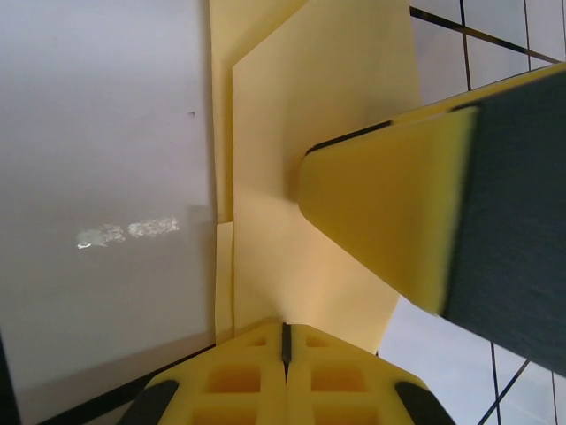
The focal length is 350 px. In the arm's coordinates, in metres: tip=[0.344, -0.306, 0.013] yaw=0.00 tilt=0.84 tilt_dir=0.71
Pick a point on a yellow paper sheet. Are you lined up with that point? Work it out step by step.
Yellow paper sheet: at (332, 73)
Spot straight below the gripper: (276, 338)
Error right in the image ≈ 0.021 m
Error up in the image ≈ 0.080 m
Image right, in the arm's axes = (cos(yaw), sin(yaw)) = (cos(0.00), sin(0.00)) = (1.000, 0.000)
Image up, in the arm's axes = (-sin(yaw), cos(yaw)) = (0.000, 1.000)
Move = error right · image right + error up · image up = 0.021 · (1.000, 0.000) + 0.080 · (0.000, 1.000) = (0.021, 0.080) m
New position = tip + move = (0.344, -0.306) + (0.021, 0.080) = (0.365, -0.226) m
Length of the move = √(0.021² + 0.080²) = 0.083 m
Lined up (within 0.02 m)? 0.083 ≥ 0.02, so no
